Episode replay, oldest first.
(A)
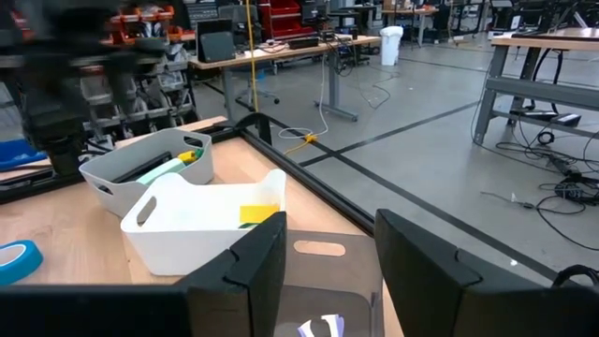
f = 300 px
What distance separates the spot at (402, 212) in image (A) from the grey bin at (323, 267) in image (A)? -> 1.57 m.
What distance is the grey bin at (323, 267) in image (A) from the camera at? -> 0.34 m.
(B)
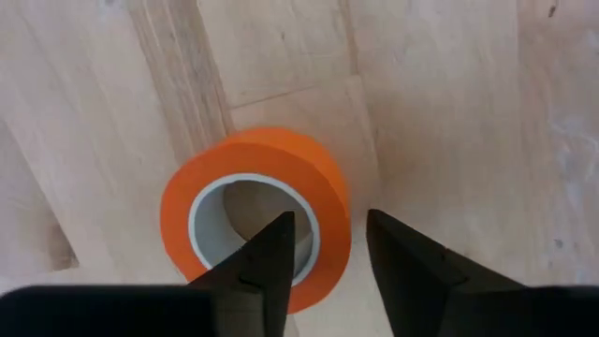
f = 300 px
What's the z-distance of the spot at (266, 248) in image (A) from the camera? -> 0.07 m.
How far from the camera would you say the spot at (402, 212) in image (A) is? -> 1.80 m.
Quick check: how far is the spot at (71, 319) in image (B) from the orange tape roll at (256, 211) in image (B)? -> 0.08 m.
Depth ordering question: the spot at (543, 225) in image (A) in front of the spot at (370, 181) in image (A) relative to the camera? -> Yes.
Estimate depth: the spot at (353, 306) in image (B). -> 0.13 m.
